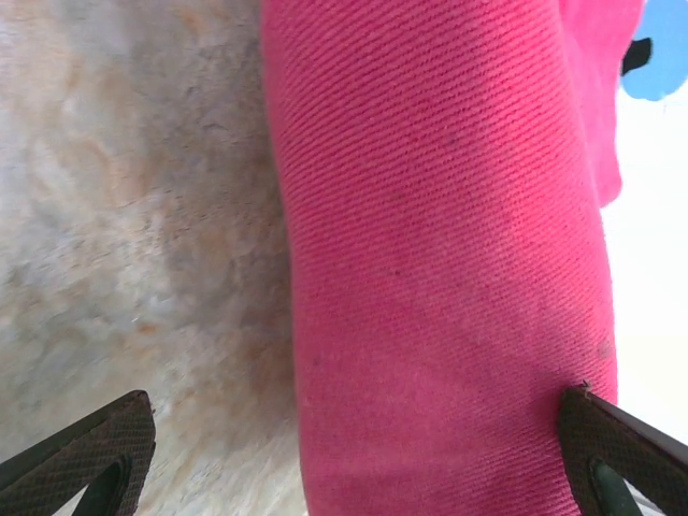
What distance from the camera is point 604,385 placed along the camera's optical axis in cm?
9.8

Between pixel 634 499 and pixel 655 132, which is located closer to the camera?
pixel 634 499

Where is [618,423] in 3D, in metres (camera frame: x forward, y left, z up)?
(0.074, -0.048, -0.029)

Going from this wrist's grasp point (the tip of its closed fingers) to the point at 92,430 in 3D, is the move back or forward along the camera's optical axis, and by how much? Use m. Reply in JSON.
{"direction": "back", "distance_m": 0.021}

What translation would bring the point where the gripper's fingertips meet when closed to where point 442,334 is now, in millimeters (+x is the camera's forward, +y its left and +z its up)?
(2, -20, 18)

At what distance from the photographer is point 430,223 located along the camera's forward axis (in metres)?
0.090

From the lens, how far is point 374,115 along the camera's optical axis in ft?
0.280

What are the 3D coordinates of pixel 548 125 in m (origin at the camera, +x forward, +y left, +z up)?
(0.085, -0.040, 0.027)

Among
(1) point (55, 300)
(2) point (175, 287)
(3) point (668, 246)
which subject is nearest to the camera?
(1) point (55, 300)

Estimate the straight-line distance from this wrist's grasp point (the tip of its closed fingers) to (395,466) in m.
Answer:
0.025

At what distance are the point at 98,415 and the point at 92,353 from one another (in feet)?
0.114

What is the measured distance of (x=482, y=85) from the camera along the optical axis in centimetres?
8.0

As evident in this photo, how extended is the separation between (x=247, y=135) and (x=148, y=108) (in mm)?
30

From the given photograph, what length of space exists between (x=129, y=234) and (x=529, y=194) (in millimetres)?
97

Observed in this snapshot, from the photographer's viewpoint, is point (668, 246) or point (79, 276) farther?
point (668, 246)

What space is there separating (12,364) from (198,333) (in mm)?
45

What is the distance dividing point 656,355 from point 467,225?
1.888ft

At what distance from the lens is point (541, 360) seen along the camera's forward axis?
9.4 centimetres

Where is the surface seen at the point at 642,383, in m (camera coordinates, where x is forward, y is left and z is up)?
(0.551, -0.387, -0.163)

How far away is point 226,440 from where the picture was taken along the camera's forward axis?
0.141 metres

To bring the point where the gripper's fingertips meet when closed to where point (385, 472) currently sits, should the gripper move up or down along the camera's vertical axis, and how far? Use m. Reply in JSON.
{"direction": "down", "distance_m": 0.020}

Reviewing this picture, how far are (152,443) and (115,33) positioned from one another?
0.096 metres

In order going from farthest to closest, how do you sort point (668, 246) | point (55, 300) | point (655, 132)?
1. point (668, 246)
2. point (655, 132)
3. point (55, 300)

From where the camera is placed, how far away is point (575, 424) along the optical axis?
0.285ft

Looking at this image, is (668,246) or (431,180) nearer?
(431,180)

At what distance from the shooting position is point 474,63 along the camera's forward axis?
0.261 feet

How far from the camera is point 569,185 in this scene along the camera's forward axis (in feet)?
0.291
